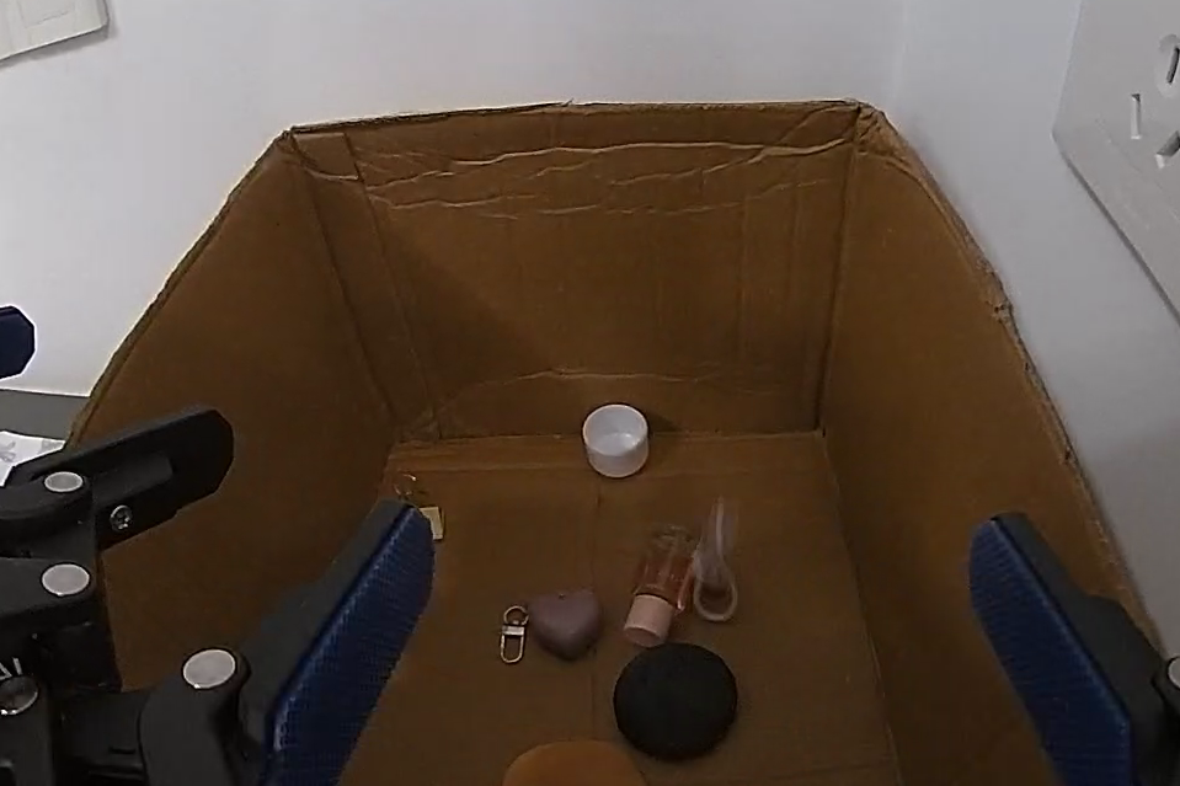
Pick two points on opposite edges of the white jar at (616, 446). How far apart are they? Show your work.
True size ≈ 4.2 cm
Edge pixels: (616, 404), (616, 479)
Size in the image = 479 - 404 = 75 px
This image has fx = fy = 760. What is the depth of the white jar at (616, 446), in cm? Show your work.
Distance = focal length · true size / size in the image = 760 · 4.2 / 75 = 42.6 cm
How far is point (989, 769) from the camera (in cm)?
19.6
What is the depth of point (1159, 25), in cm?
11.7
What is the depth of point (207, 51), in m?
0.31
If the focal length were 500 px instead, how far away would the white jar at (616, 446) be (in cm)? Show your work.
Distance = focal length · true size / size in the image = 500 · 4.2 / 75 = 28.0 cm
